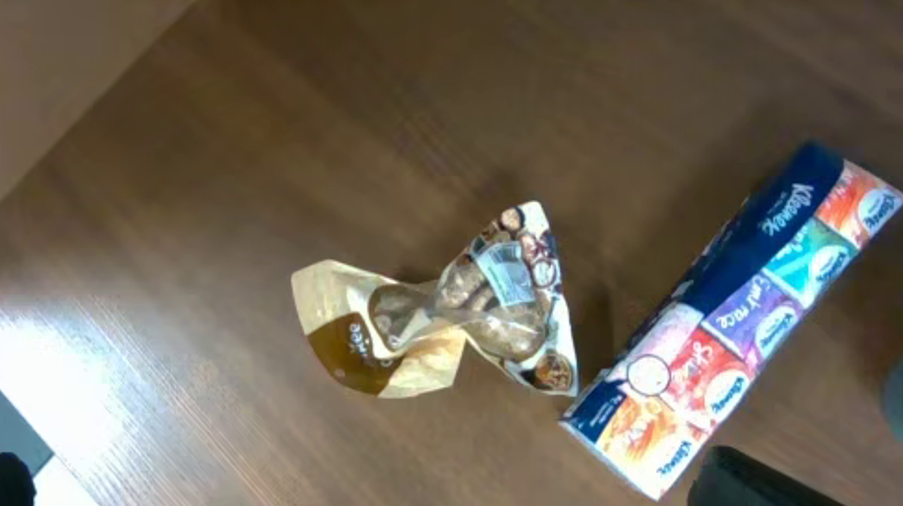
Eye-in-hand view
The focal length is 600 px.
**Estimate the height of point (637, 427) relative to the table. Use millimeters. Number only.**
58

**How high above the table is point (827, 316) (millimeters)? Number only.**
0

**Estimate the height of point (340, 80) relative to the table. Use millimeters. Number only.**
0

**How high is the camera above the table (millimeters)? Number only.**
484

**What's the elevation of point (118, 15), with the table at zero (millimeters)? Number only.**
53

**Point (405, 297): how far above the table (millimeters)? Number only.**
33

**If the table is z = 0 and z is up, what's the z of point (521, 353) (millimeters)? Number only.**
42

